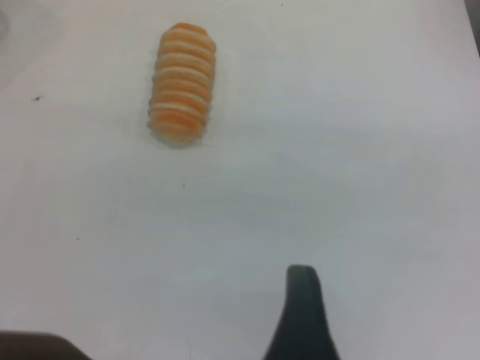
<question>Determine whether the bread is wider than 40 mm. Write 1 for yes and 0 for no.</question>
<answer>1</answer>
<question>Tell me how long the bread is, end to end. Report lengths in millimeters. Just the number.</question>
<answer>139</answer>
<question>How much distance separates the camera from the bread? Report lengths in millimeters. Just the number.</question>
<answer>463</answer>
